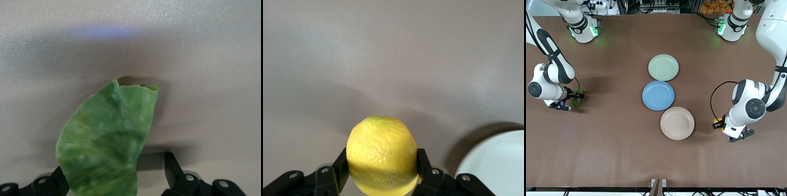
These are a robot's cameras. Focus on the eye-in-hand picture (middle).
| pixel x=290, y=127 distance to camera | 262 mm. |
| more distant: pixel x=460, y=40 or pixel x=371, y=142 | Pixel x=460, y=40. |
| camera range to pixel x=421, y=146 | 264 mm. |
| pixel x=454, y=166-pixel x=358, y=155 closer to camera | Pixel x=358, y=155. |
